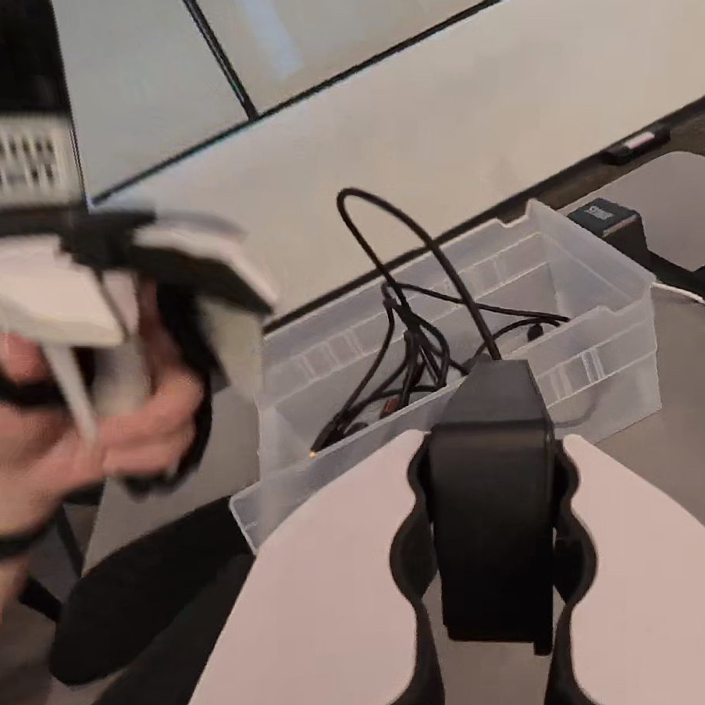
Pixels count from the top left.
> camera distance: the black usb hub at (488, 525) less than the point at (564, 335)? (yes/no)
yes
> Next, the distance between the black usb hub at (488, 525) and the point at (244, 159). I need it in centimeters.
288.1 cm
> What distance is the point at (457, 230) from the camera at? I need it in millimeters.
3058 mm
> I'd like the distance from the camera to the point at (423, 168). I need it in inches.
115.8 in
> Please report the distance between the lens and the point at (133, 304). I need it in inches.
11.1 in
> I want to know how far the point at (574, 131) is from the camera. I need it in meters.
2.960 m
